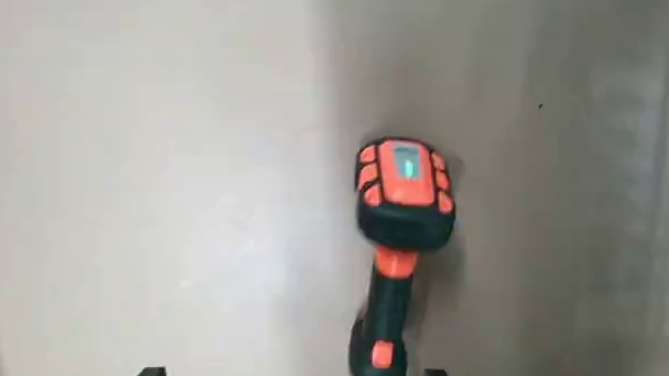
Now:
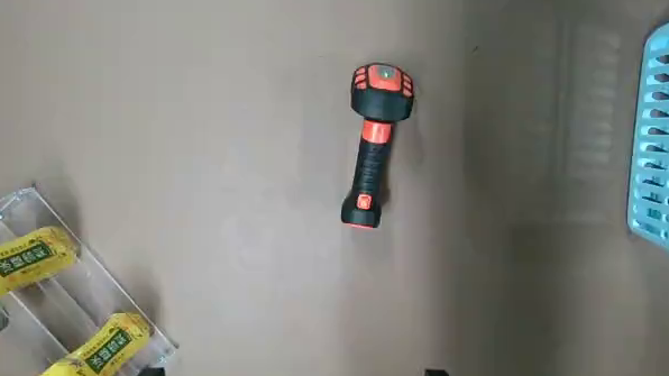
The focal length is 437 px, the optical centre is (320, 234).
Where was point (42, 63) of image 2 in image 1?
out of view
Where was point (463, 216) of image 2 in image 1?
[519, 335]
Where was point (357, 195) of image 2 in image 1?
[372, 345]
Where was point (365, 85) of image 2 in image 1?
[378, 197]
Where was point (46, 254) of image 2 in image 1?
out of view
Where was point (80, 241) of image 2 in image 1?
out of view
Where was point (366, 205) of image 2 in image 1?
[385, 364]
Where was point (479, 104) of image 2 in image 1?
[545, 186]
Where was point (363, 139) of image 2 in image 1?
[377, 270]
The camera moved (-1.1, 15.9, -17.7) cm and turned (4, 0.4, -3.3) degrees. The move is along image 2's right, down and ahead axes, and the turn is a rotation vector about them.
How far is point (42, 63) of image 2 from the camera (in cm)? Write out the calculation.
Match in image 1: out of view, so can't triangulate
Depth ~ 56.5 cm
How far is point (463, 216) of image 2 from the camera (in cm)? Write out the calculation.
Match in image 1: (519, 335)
Lens distortion: small
With the camera's turn undone = (519, 335) rotated by (-4, -0.4, 3.3) degrees = (512, 379)
Disparity in y = 379 - 216 = 163 px
Pixels from centre = 379 - 234 = 145 px
Depth = (focal length * move down - pixels from centre * move ahead) / disparity = (437 * 15.9 - 145 * (-17.7)) / 163 = (6948.3 - (-2566.5)) / 163 = 9514.8 / 163 = 58.4 cm
